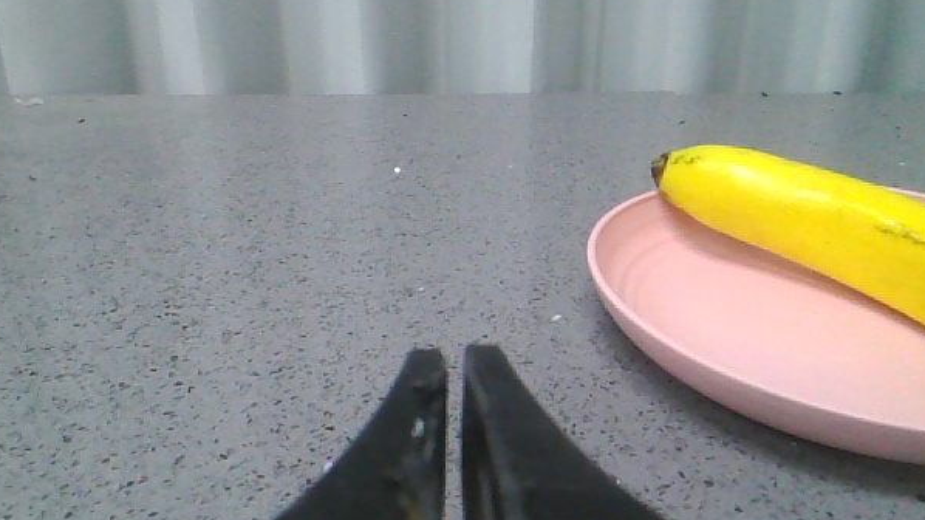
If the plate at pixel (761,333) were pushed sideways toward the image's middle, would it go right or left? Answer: left
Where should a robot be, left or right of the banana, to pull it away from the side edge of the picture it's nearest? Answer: left
